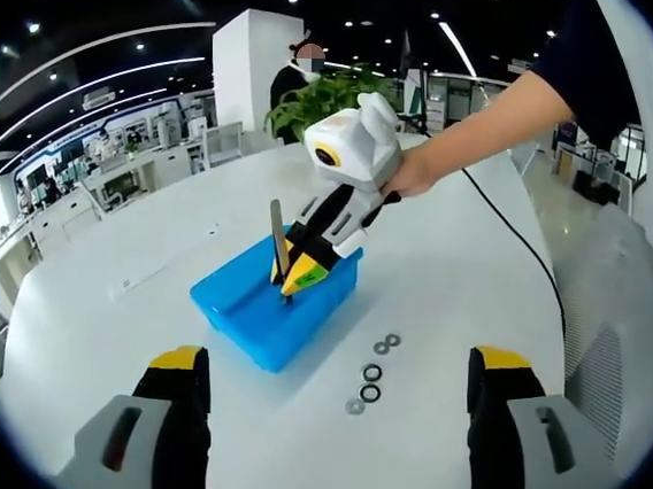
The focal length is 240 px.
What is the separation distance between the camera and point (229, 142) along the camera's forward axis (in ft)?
7.578

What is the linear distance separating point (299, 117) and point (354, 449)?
70.4cm

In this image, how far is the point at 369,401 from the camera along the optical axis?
0.173m

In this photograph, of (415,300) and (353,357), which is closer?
(353,357)

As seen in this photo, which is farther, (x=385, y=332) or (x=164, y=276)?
(x=164, y=276)

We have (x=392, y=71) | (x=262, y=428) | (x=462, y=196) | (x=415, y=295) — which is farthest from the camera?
(x=392, y=71)

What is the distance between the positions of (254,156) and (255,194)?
0.582 m

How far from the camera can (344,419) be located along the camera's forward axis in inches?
6.30

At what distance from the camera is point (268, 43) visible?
2.322 m

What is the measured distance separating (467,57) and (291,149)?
5315 millimetres

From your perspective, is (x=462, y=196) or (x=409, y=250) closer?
(x=409, y=250)

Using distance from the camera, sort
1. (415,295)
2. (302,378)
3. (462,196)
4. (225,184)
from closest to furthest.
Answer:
(302,378) → (415,295) → (462,196) → (225,184)

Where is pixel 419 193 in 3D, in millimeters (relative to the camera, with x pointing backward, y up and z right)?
(-251, 57, 102)

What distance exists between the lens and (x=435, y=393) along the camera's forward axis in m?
0.169

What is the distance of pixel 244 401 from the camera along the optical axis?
0.175 metres

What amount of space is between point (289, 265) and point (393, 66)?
570.8 cm

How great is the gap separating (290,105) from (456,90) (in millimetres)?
6167

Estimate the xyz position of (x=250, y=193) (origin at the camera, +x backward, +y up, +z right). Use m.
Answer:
(-0.621, 0.137, -0.206)

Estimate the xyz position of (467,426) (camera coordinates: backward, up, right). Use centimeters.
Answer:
(-13.3, -15.3, 11.5)

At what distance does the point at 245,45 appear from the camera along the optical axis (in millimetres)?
2169

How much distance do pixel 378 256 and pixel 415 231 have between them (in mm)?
104

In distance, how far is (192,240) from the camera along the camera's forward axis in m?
0.425

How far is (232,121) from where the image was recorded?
113.86 inches
